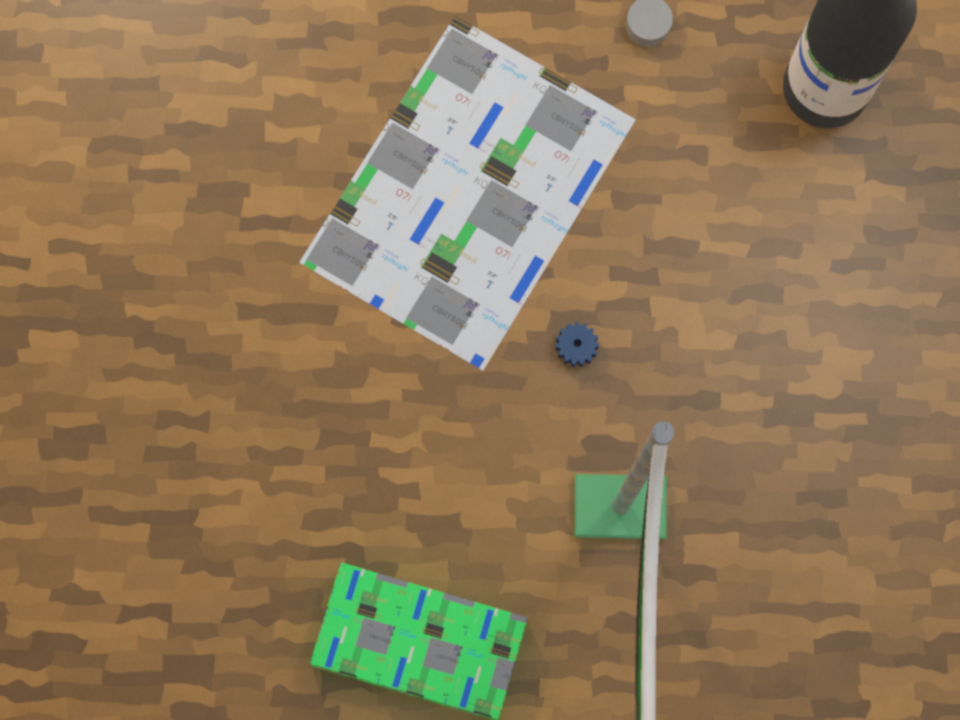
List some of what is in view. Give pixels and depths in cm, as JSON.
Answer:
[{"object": "cylinder", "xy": [649, 22], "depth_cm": 228.6}]

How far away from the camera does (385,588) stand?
84.93 inches

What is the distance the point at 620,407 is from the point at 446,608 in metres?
0.263

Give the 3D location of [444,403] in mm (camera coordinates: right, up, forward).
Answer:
(-34, -42, 2232)

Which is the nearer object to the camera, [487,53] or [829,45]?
[829,45]

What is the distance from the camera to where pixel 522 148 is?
7.488ft

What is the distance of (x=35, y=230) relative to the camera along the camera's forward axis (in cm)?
225.9

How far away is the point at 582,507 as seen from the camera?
2.199m

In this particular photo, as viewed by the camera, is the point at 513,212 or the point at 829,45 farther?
the point at 513,212

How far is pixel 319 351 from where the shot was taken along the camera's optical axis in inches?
88.18

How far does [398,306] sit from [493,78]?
25.2 cm

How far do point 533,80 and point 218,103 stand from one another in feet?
1.033

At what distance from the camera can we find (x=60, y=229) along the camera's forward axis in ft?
7.413

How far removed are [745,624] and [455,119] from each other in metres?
0.573

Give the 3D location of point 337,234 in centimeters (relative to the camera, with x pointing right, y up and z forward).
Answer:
(-14.0, 12.4, 226.3)

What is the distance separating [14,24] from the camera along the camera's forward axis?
7.544 ft

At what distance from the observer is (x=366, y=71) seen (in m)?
2.295
